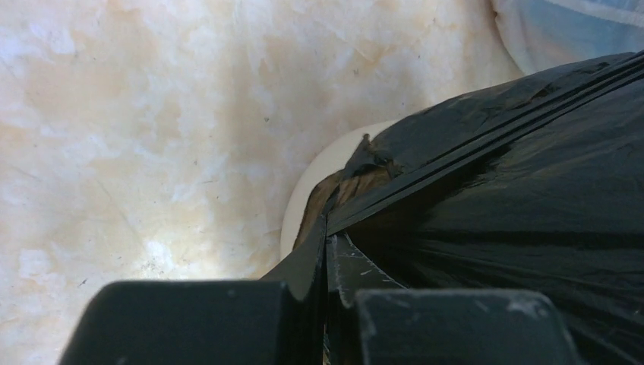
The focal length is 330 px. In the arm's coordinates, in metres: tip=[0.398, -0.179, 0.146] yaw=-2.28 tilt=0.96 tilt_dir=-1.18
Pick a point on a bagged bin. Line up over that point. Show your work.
Bagged bin: pixel (519, 214)
Spot straight below the gripper: (238, 200)
Error right in the picture ≈ 0.053 m
Error up in the picture ≈ 0.007 m (as if seen from straight overhead; perspective puts the point's pixel below the landing spot)
Picture right, in the arm's axes = (cos(yaw), sin(yaw)) = (cos(-2.28), sin(-2.28)) = (-0.651, -0.759)
Picture up, in the arm's axes = (-sin(yaw), cos(yaw)) = (0.759, -0.651)
Move = error right · picture right + error up · picture up = 0.053 · (-0.651, -0.759) + 0.007 · (0.759, -0.651) = (-0.029, -0.045) m
Target = tip + move = (0.398, -0.179) + (-0.029, -0.045) = (0.369, -0.224) m
Length of the move = √((-0.029)² + (-0.045)²) = 0.054 m
Lined up before moving (within 0.02 m)? 0.054 ≥ 0.02, so no
